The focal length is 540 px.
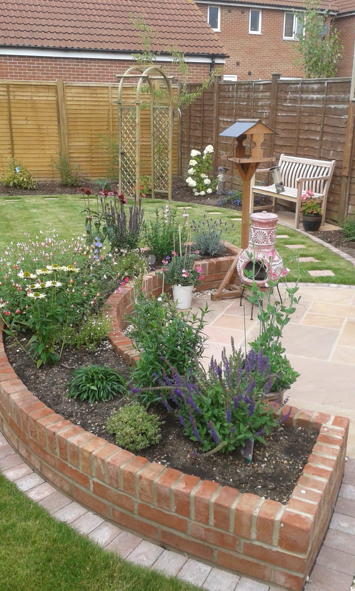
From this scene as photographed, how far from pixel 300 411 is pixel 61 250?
3341 millimetres

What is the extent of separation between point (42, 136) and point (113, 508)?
11635mm

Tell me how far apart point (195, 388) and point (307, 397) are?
1345 mm

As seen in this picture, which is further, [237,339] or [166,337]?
[237,339]

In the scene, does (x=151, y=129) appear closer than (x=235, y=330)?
No

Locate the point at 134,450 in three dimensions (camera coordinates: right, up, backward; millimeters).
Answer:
(-203, -736, -2570)

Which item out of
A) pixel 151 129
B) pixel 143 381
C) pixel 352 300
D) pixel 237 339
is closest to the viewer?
pixel 143 381

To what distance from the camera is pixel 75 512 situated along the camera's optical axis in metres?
2.54

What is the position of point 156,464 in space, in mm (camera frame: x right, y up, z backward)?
(-92, -746, -2379)

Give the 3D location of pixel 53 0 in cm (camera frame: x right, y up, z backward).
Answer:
(-344, 818, -1501)

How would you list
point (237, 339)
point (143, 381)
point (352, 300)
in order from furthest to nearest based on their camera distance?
point (352, 300) > point (237, 339) > point (143, 381)

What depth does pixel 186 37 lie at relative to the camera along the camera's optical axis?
15.4 metres

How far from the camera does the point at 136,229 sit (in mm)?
5504

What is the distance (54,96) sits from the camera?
12.5 metres

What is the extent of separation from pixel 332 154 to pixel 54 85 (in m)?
7.08

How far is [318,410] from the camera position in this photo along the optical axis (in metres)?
3.43

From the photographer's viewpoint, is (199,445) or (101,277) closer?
(199,445)

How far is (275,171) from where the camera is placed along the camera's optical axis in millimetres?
5508

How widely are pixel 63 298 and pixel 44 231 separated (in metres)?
4.73

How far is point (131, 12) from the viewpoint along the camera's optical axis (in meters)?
15.4

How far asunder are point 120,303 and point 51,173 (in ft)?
31.0

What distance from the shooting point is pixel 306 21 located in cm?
1944

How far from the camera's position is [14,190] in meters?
11.9
